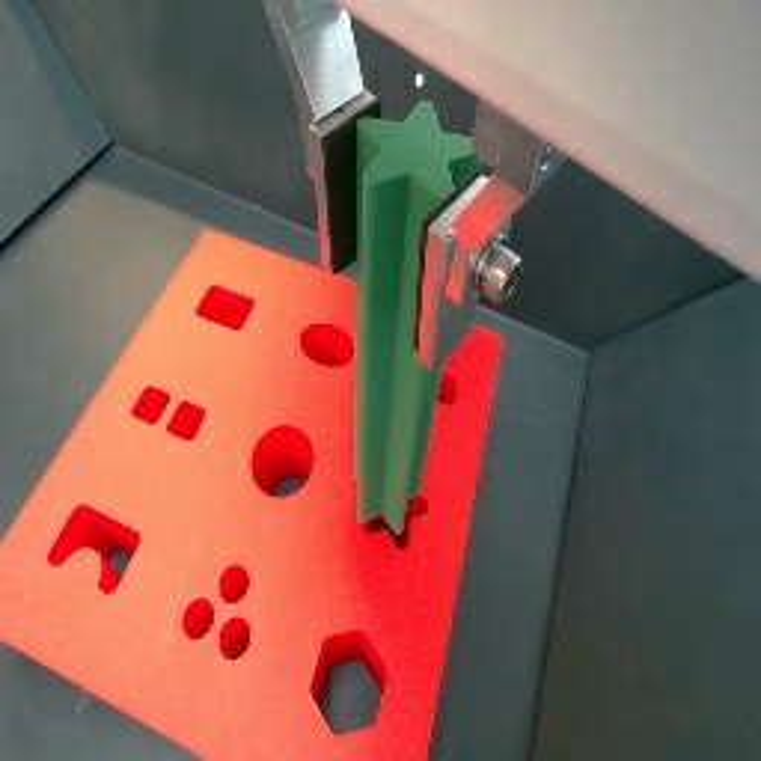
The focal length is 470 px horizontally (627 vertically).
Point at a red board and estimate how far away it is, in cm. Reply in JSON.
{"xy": [224, 631], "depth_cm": 22.5}
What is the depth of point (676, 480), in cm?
26.2
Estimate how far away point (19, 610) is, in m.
0.223
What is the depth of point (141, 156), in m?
0.463
